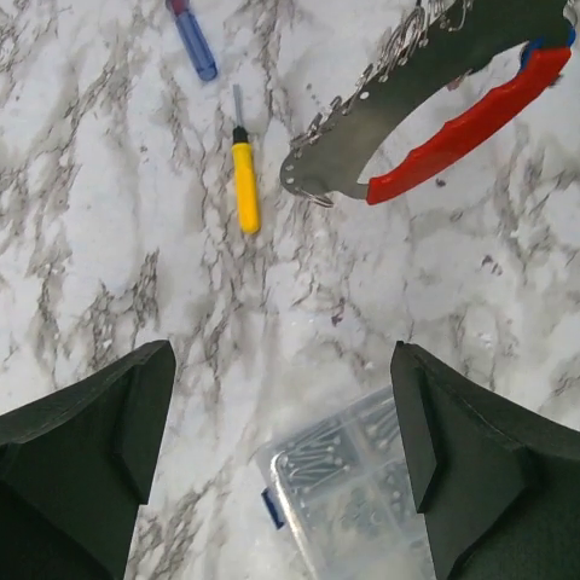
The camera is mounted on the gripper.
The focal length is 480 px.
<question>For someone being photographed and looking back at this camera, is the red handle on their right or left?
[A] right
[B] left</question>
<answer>[B]</answer>
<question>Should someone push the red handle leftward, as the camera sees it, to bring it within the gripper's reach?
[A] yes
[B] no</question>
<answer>[A]</answer>
